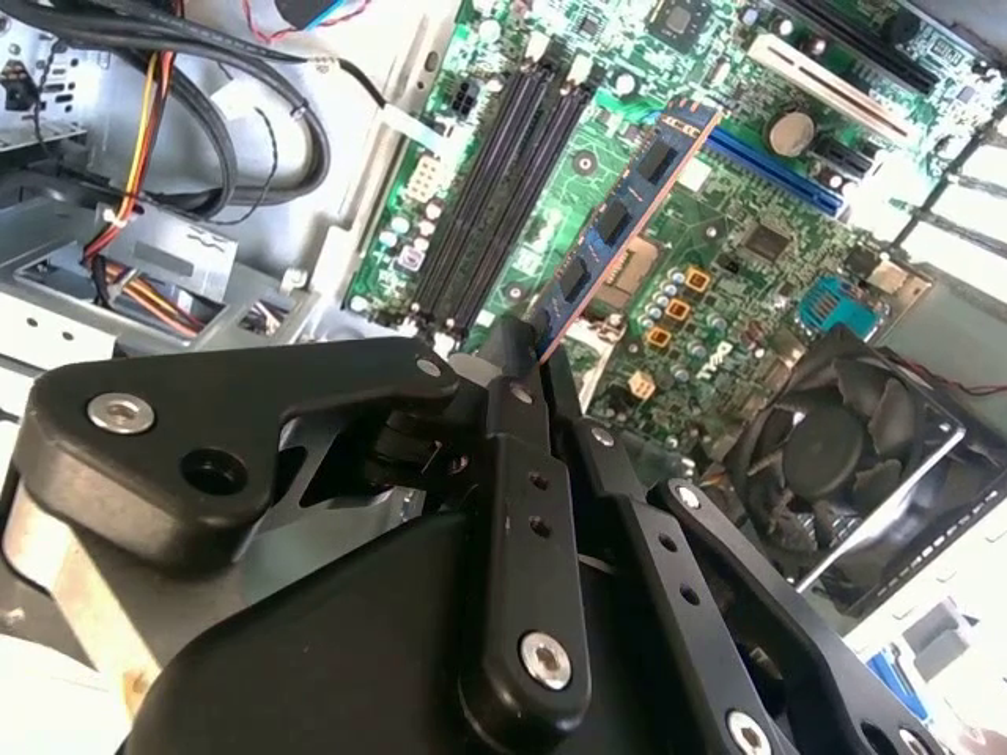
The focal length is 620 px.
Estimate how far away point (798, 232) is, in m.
0.322
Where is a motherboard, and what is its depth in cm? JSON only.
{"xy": [847, 101], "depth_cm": 27.7}
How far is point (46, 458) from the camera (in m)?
0.063
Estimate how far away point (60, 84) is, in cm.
28.2
